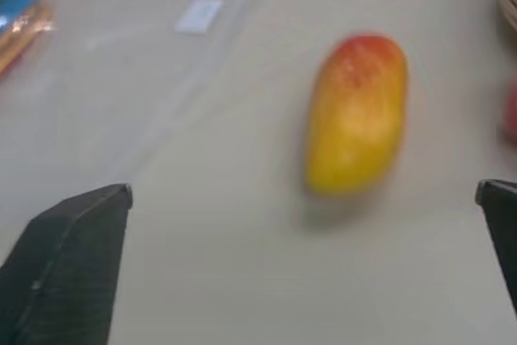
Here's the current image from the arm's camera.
The width across the mango at pixel [360, 88] works out to 4.9 centimeters.
The mango at pixel [360, 88] sits 27.3 centimeters from the camera.
